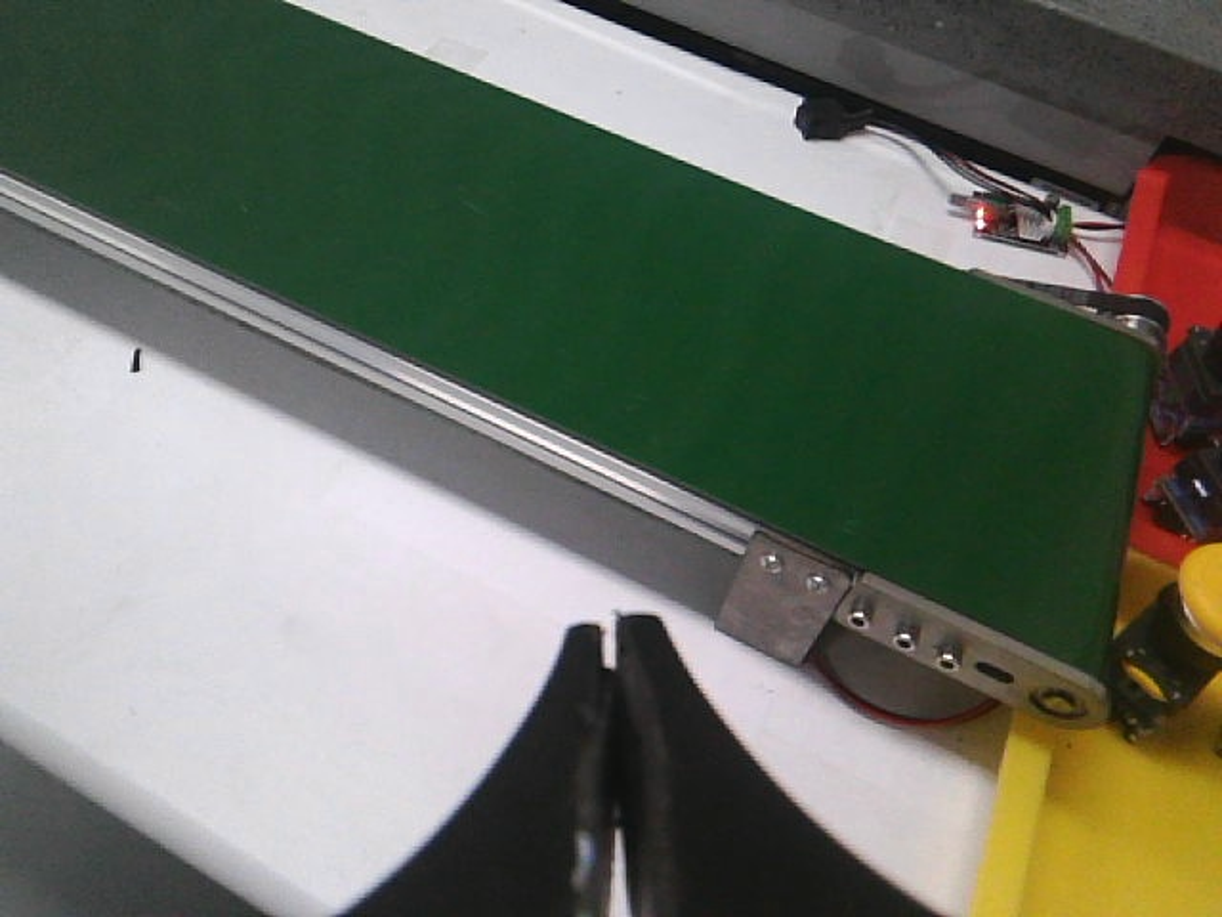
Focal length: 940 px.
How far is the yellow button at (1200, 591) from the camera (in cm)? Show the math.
Actual span ≈ 3.0 cm
Edges: (1200, 549), (1200, 644)
Span in the image = 644 - 549 = 95 px
Distance from the camera = focal length * actual span / span in the image = 940 * 3.0 / 95 = 29.7 cm
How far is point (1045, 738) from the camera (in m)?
0.305
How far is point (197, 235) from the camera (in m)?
0.339
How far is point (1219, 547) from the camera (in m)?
0.300
